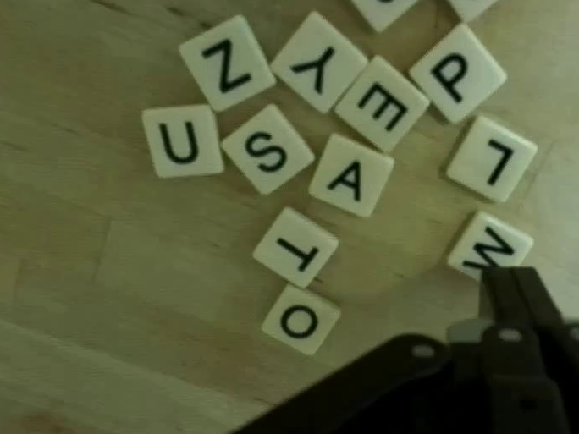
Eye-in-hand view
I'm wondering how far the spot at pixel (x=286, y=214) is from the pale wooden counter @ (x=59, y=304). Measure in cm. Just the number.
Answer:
7.9
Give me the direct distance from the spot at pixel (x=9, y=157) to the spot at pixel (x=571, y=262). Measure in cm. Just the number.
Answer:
16.4
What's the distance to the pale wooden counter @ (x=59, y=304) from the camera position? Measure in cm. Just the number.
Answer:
20.6
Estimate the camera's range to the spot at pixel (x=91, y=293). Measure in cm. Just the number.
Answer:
20.2
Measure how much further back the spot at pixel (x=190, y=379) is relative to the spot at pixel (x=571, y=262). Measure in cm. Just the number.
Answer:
3.5
